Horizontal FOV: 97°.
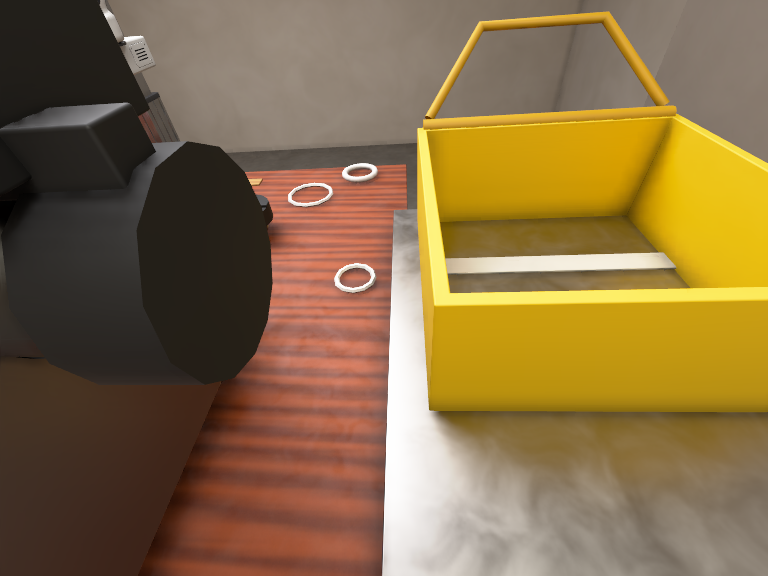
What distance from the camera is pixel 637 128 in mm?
561

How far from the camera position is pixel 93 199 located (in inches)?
5.78

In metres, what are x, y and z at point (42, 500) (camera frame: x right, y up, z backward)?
(-0.212, -0.132, -0.213)

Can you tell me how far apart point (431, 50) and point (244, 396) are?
295.4 cm

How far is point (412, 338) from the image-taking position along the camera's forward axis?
1.593 ft

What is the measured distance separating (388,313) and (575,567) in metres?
0.378

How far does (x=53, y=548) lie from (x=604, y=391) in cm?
46.9

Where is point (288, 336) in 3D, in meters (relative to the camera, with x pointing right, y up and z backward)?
(-0.154, -0.078, -0.555)

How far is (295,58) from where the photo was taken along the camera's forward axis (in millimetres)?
2688

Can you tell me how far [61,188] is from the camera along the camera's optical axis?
14.9 cm

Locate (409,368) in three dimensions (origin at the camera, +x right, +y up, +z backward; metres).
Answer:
(0.033, -0.105, -0.450)

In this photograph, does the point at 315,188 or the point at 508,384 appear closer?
the point at 508,384

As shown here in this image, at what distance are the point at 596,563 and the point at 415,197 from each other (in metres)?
2.258

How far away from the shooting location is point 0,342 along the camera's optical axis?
0.587 ft

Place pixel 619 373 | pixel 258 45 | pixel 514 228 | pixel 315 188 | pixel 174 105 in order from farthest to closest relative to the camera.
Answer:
pixel 174 105
pixel 258 45
pixel 315 188
pixel 514 228
pixel 619 373

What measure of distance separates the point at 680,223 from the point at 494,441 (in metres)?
0.465

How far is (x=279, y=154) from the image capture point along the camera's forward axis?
3.111 m

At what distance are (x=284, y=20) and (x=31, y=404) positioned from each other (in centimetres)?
313.0

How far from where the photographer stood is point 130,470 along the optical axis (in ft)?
0.920

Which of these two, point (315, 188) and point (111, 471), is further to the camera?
point (315, 188)

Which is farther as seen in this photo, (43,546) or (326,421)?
(326,421)

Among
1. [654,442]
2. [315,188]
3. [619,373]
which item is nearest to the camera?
[619,373]

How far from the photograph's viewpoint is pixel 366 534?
35.5 centimetres
